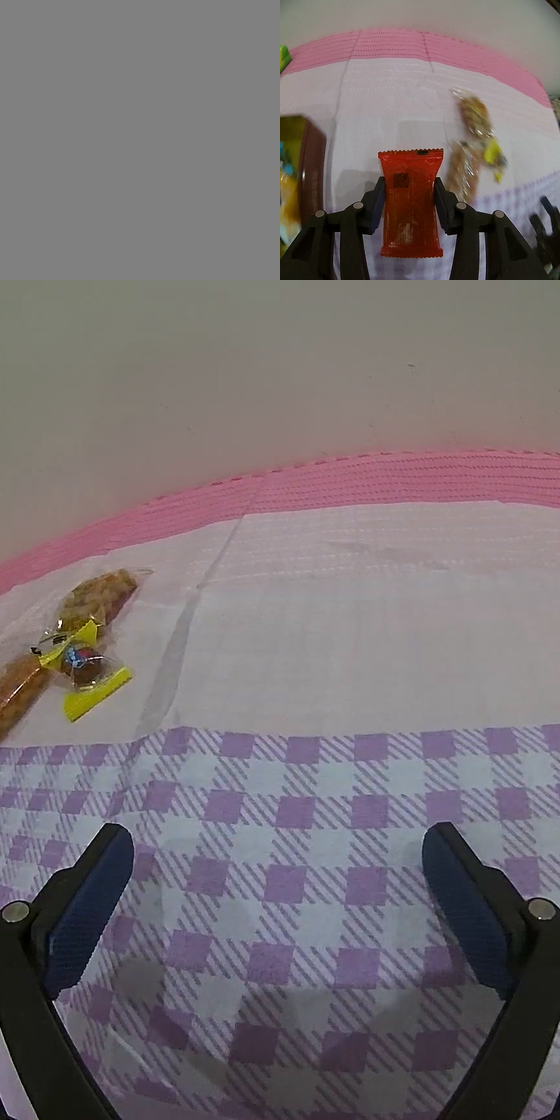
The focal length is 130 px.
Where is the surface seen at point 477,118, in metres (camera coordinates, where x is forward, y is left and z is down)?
(0.175, -0.082, -0.030)

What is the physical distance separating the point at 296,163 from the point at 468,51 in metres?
0.415

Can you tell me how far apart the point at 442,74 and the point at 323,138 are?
0.219m

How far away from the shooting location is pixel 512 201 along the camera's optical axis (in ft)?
0.558

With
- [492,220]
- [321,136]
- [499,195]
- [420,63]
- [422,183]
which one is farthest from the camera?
[420,63]

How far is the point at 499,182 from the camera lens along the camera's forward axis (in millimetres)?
175

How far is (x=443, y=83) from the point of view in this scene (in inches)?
8.41

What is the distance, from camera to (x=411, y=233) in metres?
0.084

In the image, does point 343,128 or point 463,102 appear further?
point 463,102

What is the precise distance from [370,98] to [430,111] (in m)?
0.088

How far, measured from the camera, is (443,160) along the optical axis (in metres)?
0.165

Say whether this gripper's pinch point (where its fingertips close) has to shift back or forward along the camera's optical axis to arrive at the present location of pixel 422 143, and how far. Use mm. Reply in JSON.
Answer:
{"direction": "forward", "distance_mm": 38}

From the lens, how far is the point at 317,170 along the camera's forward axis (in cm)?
11.5

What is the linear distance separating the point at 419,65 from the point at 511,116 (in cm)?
21.5

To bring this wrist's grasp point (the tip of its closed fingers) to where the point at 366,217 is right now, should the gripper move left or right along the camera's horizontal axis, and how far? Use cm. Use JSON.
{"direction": "left", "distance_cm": 2.0}

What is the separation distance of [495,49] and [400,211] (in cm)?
51.5

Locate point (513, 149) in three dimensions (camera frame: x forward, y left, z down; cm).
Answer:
(20.5, -17.9, 1.6)

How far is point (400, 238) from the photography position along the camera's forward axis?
8.1cm

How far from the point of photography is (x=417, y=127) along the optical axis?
0.567ft

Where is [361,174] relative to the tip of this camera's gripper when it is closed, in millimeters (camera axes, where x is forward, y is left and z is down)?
(8, 56, -1)

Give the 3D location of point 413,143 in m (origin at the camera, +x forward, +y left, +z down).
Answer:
(0.164, 0.008, 0.005)

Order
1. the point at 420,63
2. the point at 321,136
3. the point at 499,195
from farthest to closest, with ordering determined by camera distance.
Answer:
the point at 420,63 → the point at 499,195 → the point at 321,136

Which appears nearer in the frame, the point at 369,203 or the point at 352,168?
the point at 369,203

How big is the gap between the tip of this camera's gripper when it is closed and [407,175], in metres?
0.024

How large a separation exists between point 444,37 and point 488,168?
0.342 meters

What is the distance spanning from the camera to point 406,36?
0.819 feet

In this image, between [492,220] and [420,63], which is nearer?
[492,220]
